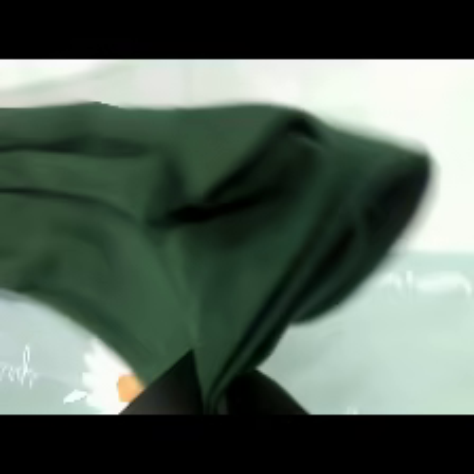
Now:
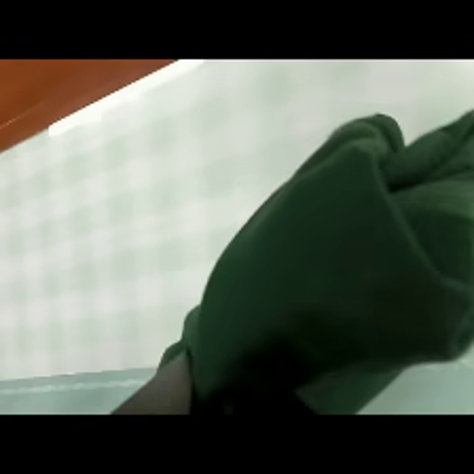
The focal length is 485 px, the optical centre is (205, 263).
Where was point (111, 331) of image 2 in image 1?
out of view
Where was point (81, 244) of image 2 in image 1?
out of view
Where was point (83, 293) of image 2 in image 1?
out of view
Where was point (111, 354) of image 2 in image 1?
out of view
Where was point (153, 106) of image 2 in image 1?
out of view
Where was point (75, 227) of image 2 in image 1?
out of view
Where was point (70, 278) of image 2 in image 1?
out of view
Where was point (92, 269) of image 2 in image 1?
out of view
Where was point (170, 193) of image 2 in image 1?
out of view
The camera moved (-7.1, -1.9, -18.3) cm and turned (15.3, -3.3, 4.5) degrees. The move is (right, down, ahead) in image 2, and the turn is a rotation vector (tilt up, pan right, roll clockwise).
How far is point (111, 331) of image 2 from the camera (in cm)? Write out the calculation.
Match in image 1: out of view, so can't triangulate
Estimated depth: about 67.6 cm
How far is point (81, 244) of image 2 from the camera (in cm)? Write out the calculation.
Match in image 1: out of view, so can't triangulate
Estimated depth: about 70.6 cm
